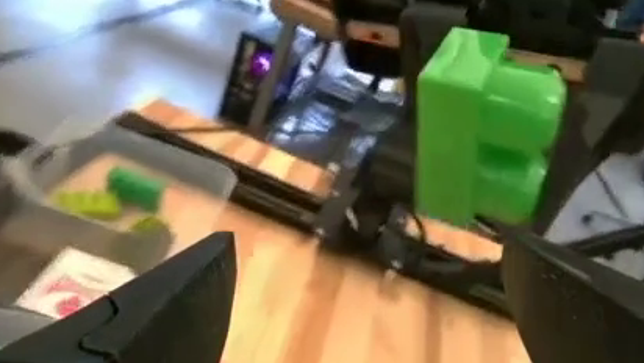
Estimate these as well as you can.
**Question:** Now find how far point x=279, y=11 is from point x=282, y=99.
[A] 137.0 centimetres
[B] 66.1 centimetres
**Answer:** [B] 66.1 centimetres

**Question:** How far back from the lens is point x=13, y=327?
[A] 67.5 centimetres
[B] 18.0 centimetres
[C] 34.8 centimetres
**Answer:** [C] 34.8 centimetres

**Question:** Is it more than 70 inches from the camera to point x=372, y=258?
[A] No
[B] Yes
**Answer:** [A] No

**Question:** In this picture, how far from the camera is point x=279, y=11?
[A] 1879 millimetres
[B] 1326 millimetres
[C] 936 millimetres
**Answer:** [A] 1879 millimetres

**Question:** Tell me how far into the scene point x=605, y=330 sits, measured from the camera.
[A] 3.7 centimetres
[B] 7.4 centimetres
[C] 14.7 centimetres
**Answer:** [B] 7.4 centimetres

